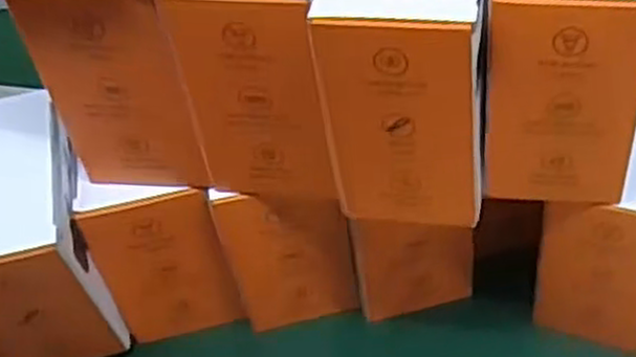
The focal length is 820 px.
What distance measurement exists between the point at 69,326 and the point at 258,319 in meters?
0.099

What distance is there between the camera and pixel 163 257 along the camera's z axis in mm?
430

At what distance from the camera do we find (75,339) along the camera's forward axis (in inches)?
17.09

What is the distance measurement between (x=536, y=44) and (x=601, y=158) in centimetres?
6.7

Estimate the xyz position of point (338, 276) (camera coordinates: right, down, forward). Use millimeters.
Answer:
(12, 53, 444)

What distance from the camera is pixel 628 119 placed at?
32.5cm

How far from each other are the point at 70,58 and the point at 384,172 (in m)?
0.140

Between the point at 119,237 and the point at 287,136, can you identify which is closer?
the point at 287,136

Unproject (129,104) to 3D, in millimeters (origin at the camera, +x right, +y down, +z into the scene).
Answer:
(-82, -33, 372)

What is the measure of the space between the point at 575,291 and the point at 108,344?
0.248 metres

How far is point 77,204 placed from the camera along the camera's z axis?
0.407m

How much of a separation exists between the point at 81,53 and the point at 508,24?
17.7 cm

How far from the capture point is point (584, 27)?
0.297 metres

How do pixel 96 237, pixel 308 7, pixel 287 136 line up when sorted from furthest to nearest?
pixel 96 237 → pixel 287 136 → pixel 308 7

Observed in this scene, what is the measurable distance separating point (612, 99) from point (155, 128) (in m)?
0.201

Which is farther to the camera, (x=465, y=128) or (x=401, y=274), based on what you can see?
(x=401, y=274)

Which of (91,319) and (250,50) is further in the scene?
(91,319)

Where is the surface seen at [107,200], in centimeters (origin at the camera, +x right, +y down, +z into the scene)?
(-10.3, 1.1, 41.5)

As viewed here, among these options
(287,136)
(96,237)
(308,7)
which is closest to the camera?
(308,7)

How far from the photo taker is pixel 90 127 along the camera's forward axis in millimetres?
383

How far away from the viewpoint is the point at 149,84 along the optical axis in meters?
0.360

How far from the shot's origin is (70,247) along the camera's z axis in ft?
1.286

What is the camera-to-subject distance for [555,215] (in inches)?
15.02
